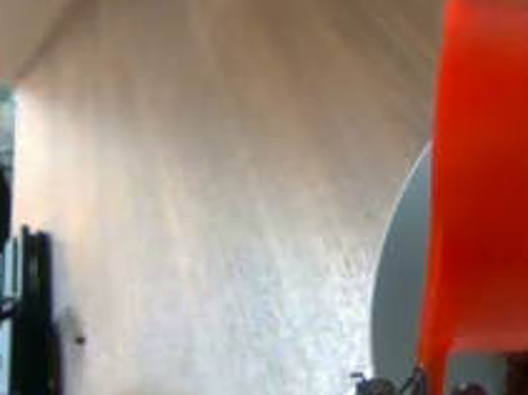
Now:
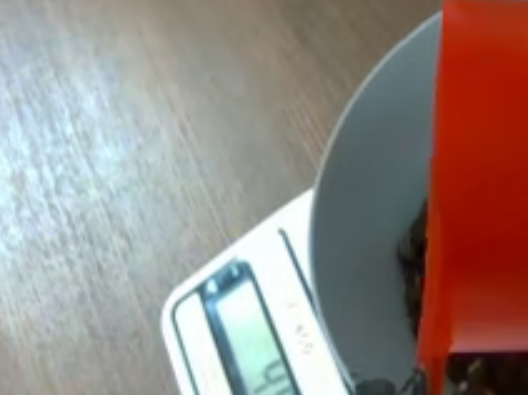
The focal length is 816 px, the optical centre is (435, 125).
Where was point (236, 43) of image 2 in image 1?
[383, 178]
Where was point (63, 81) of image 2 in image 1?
[261, 240]
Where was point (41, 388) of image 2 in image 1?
out of view
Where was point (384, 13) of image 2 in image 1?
hidden
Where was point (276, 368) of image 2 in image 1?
out of view
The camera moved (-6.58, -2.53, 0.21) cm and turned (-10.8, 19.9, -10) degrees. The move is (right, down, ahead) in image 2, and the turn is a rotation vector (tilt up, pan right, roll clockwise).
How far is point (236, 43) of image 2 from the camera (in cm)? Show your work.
In image 1: (383, 178)
Lens distortion: small
With the camera's turn undone = (383, 178) rotated by (10.8, -19.9, 10) degrees = (83, -17)
Disparity in x = 83 - 236 = -153 px
Pixels from centre = 83 - 435 = -352 px
Depth = (focal length × move right - pixels from centre × move ahead) / disparity = (816 × (-6.58) - (-352) × 0.21) / (-153) = (-5369.28 - (-73.92)) / (-153) = -5295.36 / (-153) = 34.6 cm
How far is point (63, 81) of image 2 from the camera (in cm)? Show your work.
In image 1: (261, 240)
Lens distortion: small
With the camera's turn undone = (261, 240) rotated by (10.8, -19.9, 10) degrees = (-78, 26)
Disparity in x = -78 - 63 = -141 px
Pixels from centre = -78 - 435 = -513 px
Depth = (focal length × move right - pixels from centre × move ahead) / disparity = (816 × (-6.58) - (-513) × 0.21) / (-141) = (-5369.28 - (-107.73)) / (-141) = -5261.55 / (-141) = 37.3 cm
